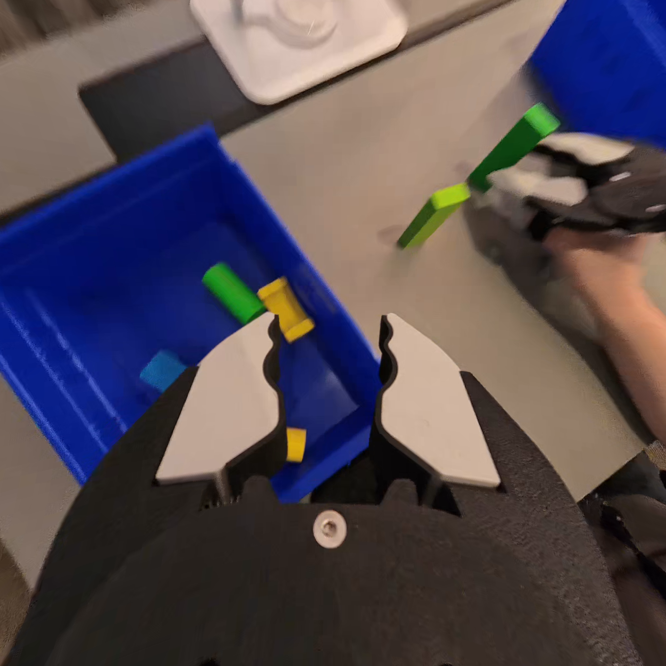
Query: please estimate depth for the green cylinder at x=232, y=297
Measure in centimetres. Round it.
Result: 27 cm
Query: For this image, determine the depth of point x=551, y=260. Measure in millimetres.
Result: 351 mm
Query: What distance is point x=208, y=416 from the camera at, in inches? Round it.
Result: 3 in
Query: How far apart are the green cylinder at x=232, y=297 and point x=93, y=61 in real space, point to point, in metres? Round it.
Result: 0.32 m
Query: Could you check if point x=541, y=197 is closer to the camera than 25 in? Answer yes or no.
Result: Yes
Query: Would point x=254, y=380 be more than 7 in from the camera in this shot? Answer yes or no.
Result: No
